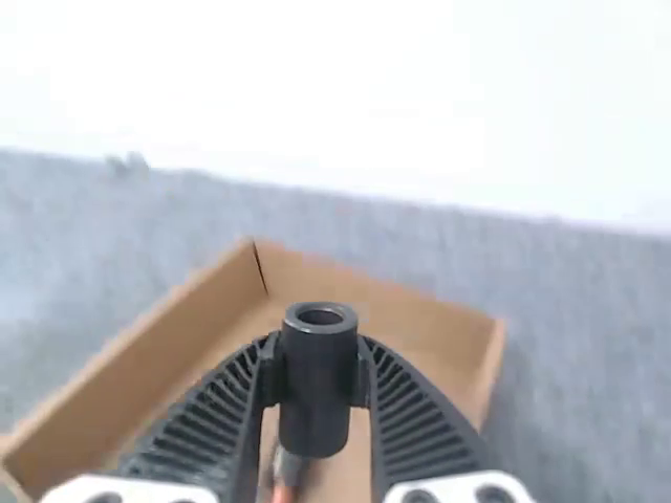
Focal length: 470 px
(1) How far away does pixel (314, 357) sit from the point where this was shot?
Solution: 10.8 cm
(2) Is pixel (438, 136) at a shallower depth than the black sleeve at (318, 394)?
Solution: no
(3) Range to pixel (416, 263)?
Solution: 30.0 cm
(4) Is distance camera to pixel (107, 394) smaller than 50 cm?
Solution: yes
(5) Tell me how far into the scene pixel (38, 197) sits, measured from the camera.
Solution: 39.0 cm
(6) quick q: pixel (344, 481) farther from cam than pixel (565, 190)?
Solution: no
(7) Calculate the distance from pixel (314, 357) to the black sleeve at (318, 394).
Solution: 0.9 cm
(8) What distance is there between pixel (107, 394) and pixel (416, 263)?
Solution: 18.4 cm
